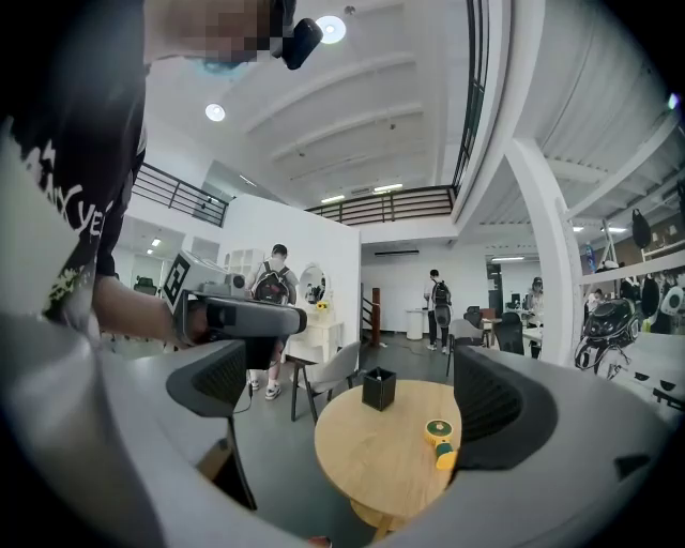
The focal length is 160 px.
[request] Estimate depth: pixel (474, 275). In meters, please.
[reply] approximately 3.619 meters
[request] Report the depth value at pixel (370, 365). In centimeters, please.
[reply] approximately 236.8 centimeters
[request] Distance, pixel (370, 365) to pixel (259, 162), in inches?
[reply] approximately 290.0 inches
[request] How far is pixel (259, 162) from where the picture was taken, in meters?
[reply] approximately 5.219 meters
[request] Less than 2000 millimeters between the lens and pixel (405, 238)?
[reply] no
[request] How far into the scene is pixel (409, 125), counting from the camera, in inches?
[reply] approximately 141.7 inches
